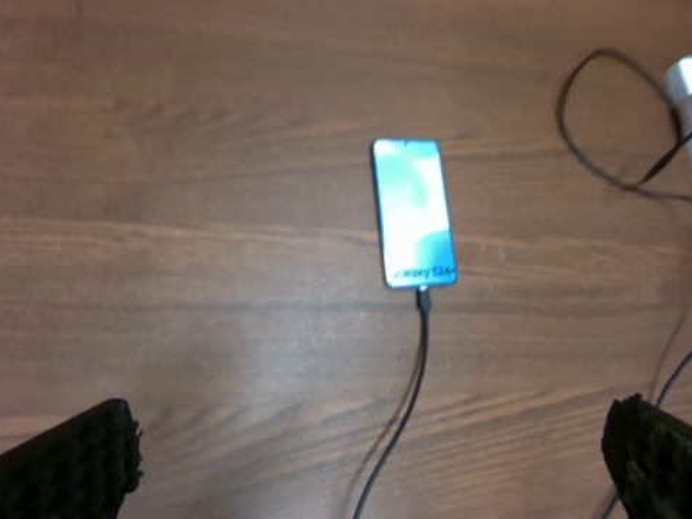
The phone sits 38.8 centimeters from the gripper's fingertips.
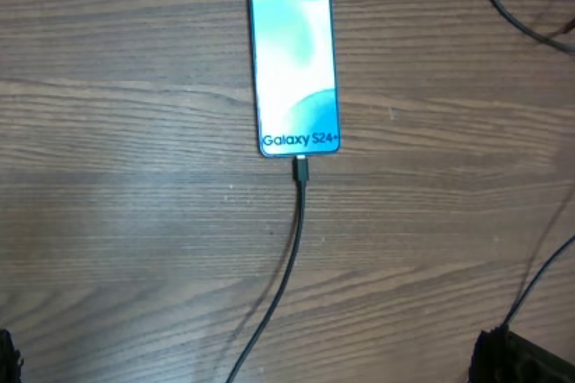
The phone sits 35.1 centimeters from the gripper's fingertips.
